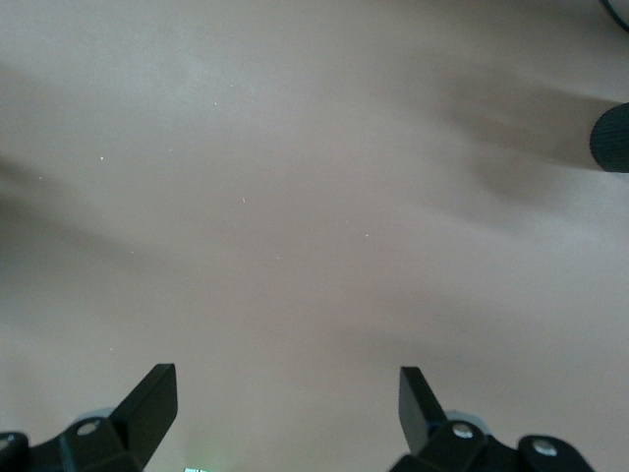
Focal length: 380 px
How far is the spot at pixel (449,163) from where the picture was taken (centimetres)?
55.2
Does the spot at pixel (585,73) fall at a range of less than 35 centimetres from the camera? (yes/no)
No.
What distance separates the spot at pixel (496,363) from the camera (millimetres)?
604
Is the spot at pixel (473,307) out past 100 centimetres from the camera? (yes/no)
No.
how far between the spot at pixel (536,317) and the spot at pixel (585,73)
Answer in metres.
0.360
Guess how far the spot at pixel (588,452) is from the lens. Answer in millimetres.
627
